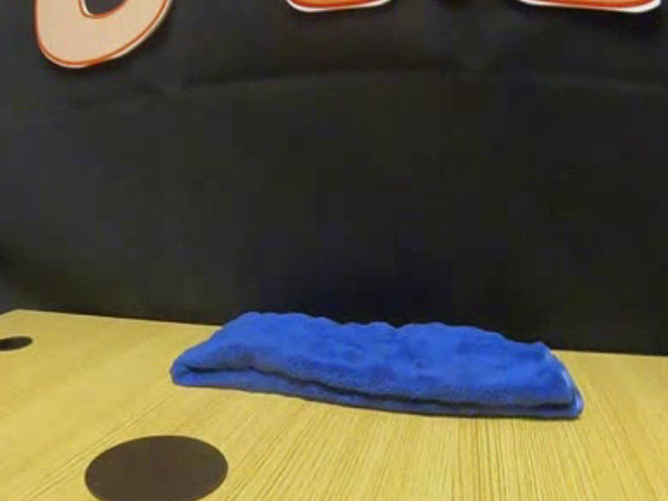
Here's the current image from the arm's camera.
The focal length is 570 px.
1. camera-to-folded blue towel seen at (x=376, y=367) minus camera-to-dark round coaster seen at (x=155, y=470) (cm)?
Compared with the dark round coaster seen at (x=155, y=470), the folded blue towel seen at (x=376, y=367) is farther from the lens by 13.5cm.
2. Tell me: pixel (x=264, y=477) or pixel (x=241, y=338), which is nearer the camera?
Of pixel (x=264, y=477) and pixel (x=241, y=338), the lower depth value goes to pixel (x=264, y=477).
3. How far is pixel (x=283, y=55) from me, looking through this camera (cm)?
The camera depth at pixel (x=283, y=55) is 56.5cm.
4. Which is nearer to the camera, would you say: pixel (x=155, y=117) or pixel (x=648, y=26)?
Looking at pixel (x=155, y=117) and pixel (x=648, y=26), what sits nearer the lens is pixel (x=648, y=26).
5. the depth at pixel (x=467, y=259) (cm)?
Measured from the camera, pixel (x=467, y=259) is 55.1cm away.
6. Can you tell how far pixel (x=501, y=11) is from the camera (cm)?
The range from the camera to pixel (x=501, y=11) is 47.6cm.
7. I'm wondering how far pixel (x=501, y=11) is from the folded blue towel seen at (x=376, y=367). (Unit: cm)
Measured in 3D, the distance from the folded blue towel seen at (x=376, y=367) to pixel (x=501, y=11) is 40.2cm.
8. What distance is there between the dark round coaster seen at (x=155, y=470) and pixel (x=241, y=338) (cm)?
The distance from the dark round coaster seen at (x=155, y=470) to pixel (x=241, y=338) is 21.5cm.
